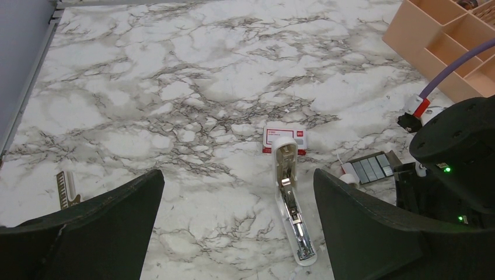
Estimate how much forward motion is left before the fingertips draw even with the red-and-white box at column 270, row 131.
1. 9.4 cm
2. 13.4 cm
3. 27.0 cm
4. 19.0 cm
4
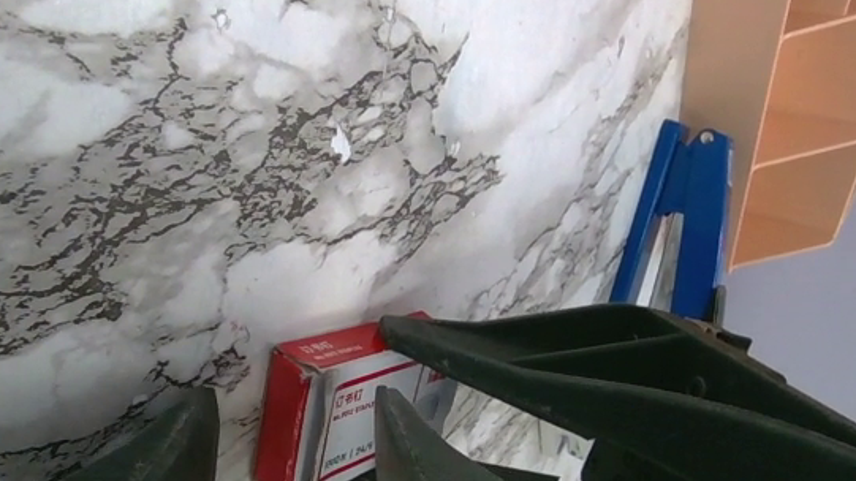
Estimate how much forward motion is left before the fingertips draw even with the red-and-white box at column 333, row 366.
1.5 cm.
